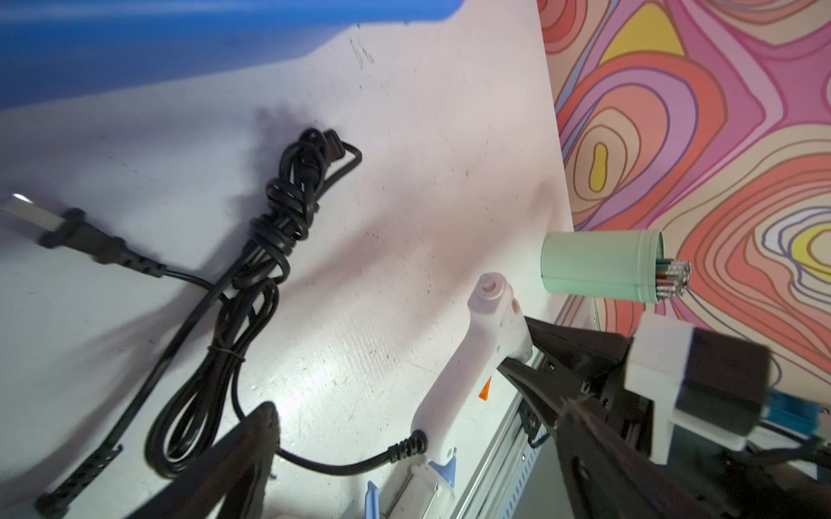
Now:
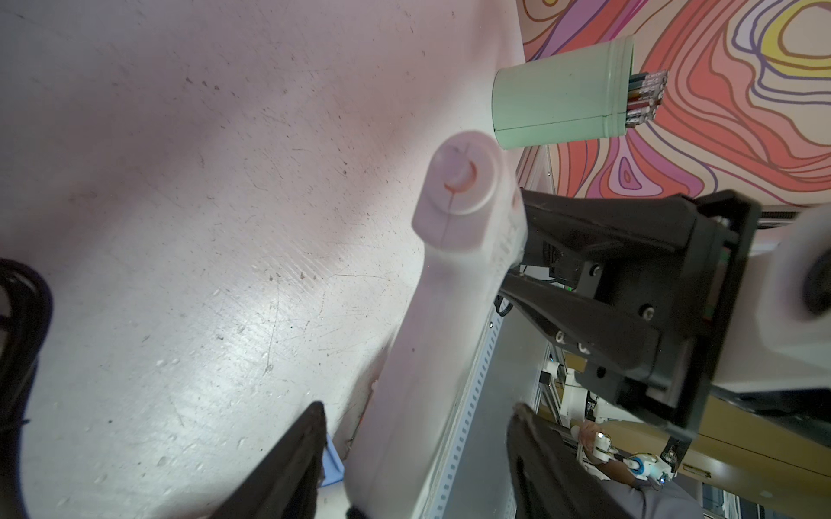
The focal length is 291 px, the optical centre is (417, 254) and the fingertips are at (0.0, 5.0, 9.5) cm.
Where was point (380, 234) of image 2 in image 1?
[441, 339]
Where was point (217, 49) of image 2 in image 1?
[383, 218]
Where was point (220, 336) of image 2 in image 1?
[333, 380]
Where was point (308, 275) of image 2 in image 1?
[391, 356]
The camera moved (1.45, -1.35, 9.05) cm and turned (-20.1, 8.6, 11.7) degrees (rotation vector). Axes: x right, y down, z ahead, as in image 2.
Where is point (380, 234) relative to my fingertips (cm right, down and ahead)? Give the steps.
Same point in image 1: (441, 339)
Lens distortion: small
Corrected for the turn = (441, 339) rotated by (20.1, -8.6, -11.7) degrees = (403, 233)
Disparity in x = 403 − 380 = 23 px
Pixels from centre = 403 − 417 = -14 px
Depth = (focal length × move right − pixels from centre × move ahead) / disparity = (291 × 1.45 − (-14) × 9.05) / 23 = (421.95 − (-126.7)) / 23 = 548.65 / 23 = 23.9 cm
Right of the camera = (x − centre x) × depth / focal length = (380 − 417) × 23.9 / 291 = -3.0 cm
Down from the camera = (y − centre y) × depth / focal length = (234 − 254) × 23.9 / 291 = -1.6 cm
From the fingertips = (right, down, depth) − fingertips = (-3.0, -1.6, 23.9) − (0.0, 5.0, 9.5) = (-3.0, -6.6, 14.4) cm
Would the fingertips close on that exact spot? no
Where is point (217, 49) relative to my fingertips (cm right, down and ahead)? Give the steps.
Same point in image 1: (383, 218)
Lens distortion: small
Corrected for the turn = (383, 218) rotated by (20.1, -8.6, -11.7) degrees = (312, 116)
Disparity in x = 312 − 217 = 95 px
Pixels from centre = 312 − 417 = -105 px
Depth = (focal length × move right − pixels from centre × move ahead) / disparity = (291 × 1.45 − (-105) × 9.05) / 95 = (421.95 − (-950.25)) / 95 = 1372.2 / 95 = 14.4 cm
Right of the camera ≈ -9.9 cm
Down from the camera ≈ -9.6 cm
From the fingertips = (right, down, depth) − fingertips = (-9.9, -9.6, 14.4) − (0.0, 5.0, 9.5) = (-9.9, -14.6, 4.9) cm
Would the fingertips close on that exact spot? no
